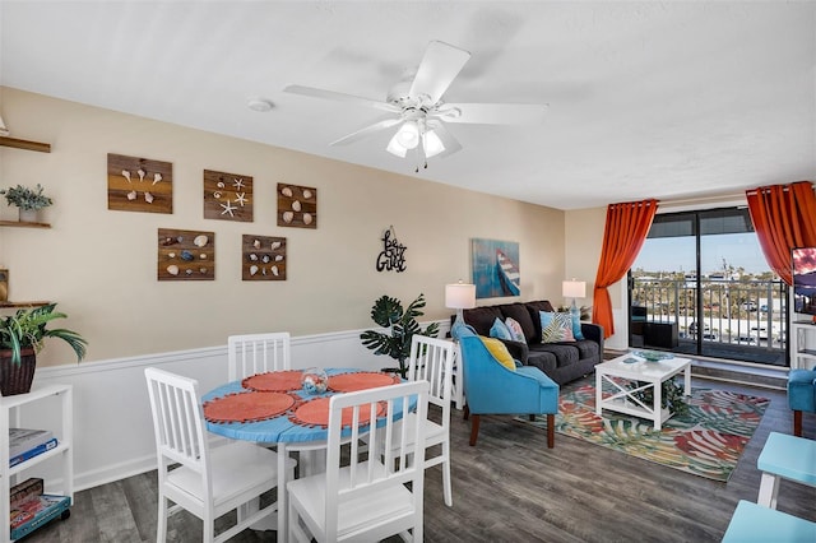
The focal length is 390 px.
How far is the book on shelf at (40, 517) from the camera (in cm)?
209.4
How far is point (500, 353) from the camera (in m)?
3.301
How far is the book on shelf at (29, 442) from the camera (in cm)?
210.7
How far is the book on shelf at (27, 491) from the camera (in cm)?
214.1
